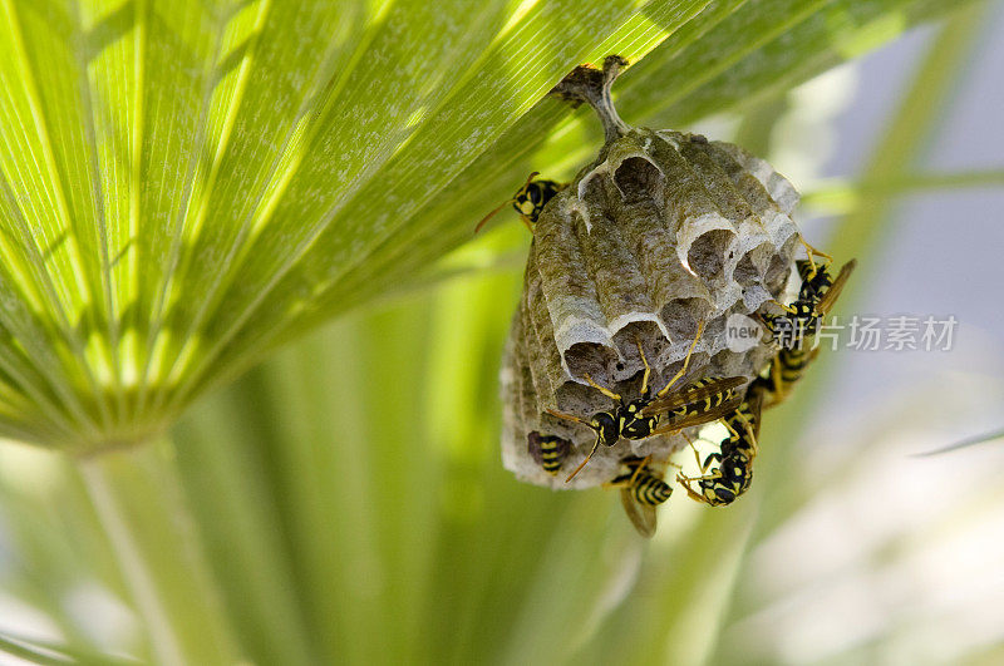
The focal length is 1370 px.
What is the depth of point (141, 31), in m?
0.116
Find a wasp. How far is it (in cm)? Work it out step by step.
Location: (658, 407)
Endpoints: (547, 412), (746, 379)
Apparent size = sqrt((746 - 547)^2 + (412 - 379)^2) = 202 px
Physical size: about 2.2 cm
Depth = focal length * physical size / apparent size = 1370 * 2.2 / 202 = 14.9 cm
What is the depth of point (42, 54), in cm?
11.5
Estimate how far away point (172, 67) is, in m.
0.120
